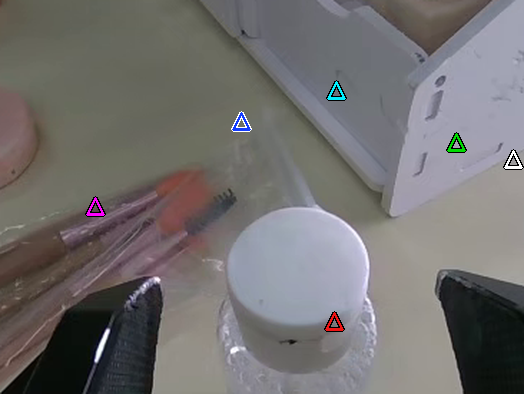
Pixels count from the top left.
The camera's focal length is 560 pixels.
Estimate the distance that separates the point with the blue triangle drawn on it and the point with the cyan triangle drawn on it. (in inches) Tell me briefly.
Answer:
2 in
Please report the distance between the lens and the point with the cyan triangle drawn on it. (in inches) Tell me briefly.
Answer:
It's roughly 9 in from the lens.
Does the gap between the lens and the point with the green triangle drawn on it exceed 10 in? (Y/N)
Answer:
N.
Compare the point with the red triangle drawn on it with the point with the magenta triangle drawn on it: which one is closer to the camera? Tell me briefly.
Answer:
The closer one is the point with the red triangle drawn on it.
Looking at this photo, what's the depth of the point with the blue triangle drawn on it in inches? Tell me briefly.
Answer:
It's about 10 in away.
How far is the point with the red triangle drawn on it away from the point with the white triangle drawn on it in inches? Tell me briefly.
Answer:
~7 in
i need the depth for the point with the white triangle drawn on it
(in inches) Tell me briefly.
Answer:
Approximately 9 in.
